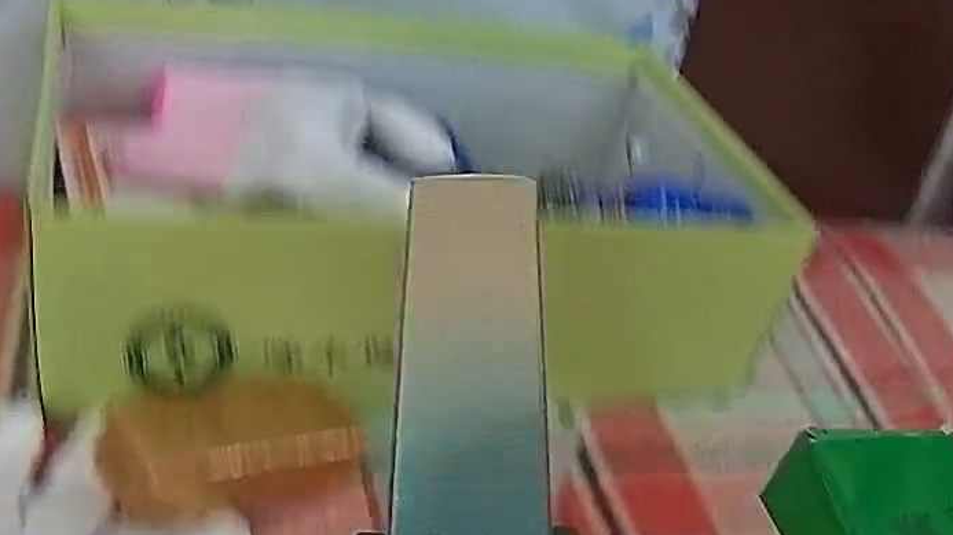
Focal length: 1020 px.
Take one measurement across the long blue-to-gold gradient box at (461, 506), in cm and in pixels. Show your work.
Real size ~ 2.1 cm
Endpoints: (391, 505), (547, 508)
Apparent size = sqrt((547 - 391)**2 + (508 - 505)**2) = 156 px
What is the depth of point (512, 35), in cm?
45.8
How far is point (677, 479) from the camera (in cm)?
37.7
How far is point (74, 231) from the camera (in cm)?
27.8
